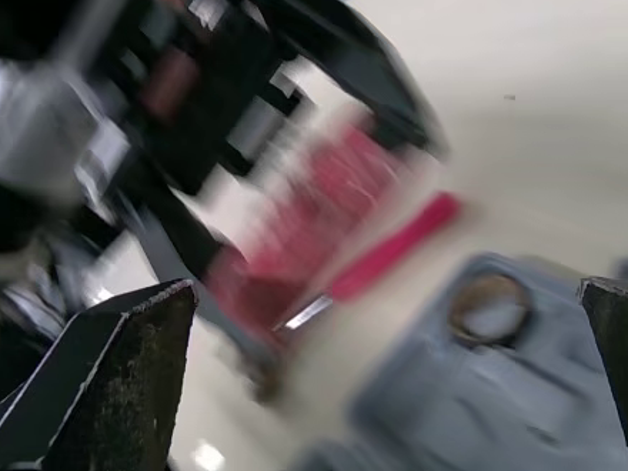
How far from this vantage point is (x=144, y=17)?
15.6 cm

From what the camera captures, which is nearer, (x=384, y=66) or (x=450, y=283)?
(x=384, y=66)

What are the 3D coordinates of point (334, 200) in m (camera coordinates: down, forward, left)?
(-0.008, 0.135, -0.005)

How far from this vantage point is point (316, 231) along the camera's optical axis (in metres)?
0.14

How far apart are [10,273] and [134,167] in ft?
0.58

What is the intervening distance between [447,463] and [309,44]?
181 millimetres

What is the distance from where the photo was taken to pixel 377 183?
5.22 inches

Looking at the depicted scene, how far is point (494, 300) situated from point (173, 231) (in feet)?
0.55

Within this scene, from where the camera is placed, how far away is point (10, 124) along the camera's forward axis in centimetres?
23.7

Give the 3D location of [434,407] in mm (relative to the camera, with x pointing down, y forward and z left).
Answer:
(81, 256, -57)

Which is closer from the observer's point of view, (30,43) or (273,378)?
(30,43)

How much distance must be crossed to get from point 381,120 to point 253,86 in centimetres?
5.7

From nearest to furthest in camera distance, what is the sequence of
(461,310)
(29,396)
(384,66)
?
1. (29,396)
2. (384,66)
3. (461,310)

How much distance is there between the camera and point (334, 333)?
0.35m

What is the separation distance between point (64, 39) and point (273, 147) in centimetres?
6.8

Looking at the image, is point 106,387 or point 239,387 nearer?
point 106,387

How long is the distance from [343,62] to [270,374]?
0.831 feet

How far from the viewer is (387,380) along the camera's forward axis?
0.917 ft

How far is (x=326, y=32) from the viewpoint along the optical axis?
14.6 cm

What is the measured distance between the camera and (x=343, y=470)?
26.0cm

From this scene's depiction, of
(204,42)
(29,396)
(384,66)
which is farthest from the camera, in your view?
(204,42)

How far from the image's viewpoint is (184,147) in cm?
17.5

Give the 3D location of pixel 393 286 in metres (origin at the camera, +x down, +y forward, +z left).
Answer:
(0.031, 0.338, -0.048)
